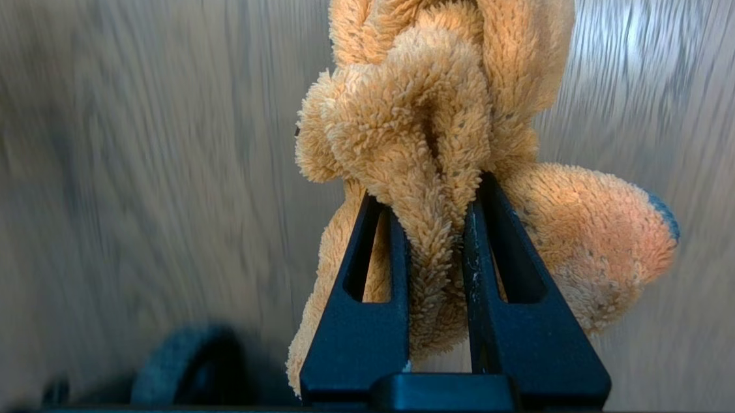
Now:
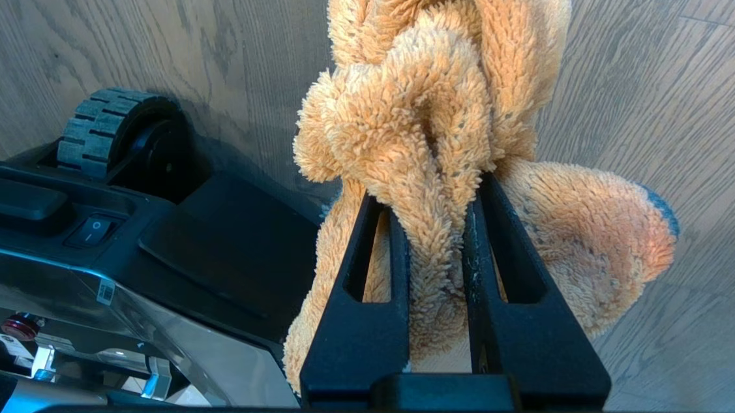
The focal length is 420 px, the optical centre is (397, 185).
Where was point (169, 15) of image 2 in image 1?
[232, 264]
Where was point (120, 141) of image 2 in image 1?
[185, 380]
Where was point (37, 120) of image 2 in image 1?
[112, 352]
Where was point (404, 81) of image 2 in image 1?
moved
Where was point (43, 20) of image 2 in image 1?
[134, 274]
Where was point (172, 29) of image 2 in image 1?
[234, 273]
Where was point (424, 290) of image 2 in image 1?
moved
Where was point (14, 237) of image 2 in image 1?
out of view
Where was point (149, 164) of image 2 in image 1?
[207, 397]
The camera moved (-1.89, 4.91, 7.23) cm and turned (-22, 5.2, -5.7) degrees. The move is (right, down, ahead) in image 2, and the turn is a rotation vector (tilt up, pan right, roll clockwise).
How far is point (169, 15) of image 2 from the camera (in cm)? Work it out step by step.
In image 1: (232, 264)
Lens distortion: small
With the camera's turn undone = (232, 264) rotated by (22, -5.2, 5.7) degrees = (185, 81)
Disparity in y = 81 - 15 = 66 px
Pixels from centre = 81 - 185 = -104 px
Depth = (focal length * move down - pixels from centre * move ahead) / disparity = (420 * 4.91 - (-104) * 7.23) / 66 = (2062.2 - (-751.92)) / 66 = 2814.12 / 66 = 42.6 cm
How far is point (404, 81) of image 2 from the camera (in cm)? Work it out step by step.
In image 1: it moved, so can't triangulate
Estimated depth ≈ 8.6 cm
